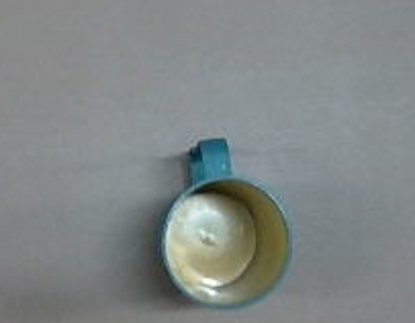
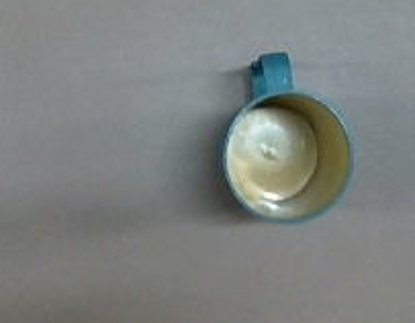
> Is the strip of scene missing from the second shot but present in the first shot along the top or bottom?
top
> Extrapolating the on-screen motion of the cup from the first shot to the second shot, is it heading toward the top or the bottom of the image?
the top
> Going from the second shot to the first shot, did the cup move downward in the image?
yes
